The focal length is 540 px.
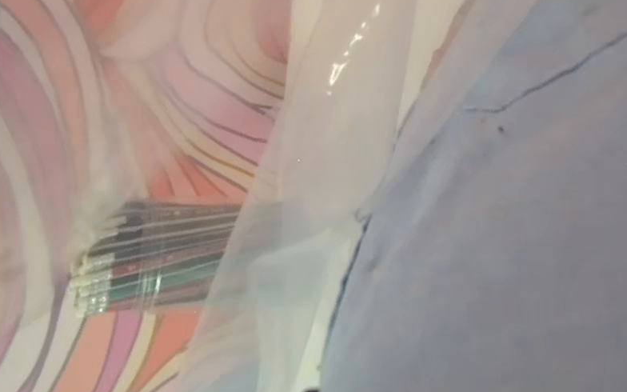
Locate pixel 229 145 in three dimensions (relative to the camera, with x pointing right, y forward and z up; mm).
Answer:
(-91, 603, 56)

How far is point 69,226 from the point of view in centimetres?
54.8

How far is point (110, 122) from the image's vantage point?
0.556 metres

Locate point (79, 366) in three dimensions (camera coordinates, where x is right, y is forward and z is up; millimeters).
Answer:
(-222, 561, -146)

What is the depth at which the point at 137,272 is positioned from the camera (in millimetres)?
403

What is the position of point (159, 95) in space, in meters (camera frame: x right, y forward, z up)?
(-0.161, 0.572, 0.102)

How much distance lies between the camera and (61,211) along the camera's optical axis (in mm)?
544

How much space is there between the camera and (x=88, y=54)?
54.3cm

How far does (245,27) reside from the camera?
603 millimetres

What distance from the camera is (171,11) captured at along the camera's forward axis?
572mm

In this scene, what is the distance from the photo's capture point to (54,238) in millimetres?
544

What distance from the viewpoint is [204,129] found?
0.592 m
